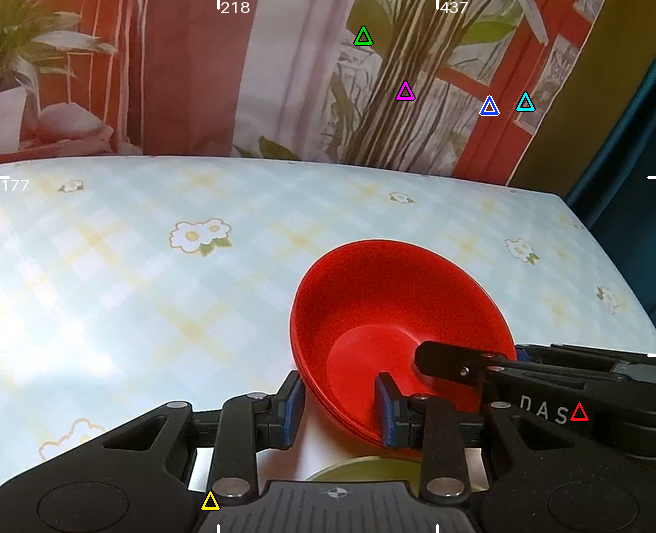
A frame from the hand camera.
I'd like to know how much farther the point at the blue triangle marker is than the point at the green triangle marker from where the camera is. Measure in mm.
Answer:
I'd say 72mm.
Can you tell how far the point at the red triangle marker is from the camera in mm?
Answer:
99mm.
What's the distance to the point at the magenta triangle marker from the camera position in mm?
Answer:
Roughly 378mm.
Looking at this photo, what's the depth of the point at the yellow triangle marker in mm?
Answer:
That's 55mm.
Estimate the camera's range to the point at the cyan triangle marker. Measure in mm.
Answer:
I'd estimate 396mm.
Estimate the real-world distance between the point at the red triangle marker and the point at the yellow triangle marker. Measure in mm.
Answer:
120mm
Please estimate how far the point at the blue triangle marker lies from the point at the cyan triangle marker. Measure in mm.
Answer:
approx 58mm
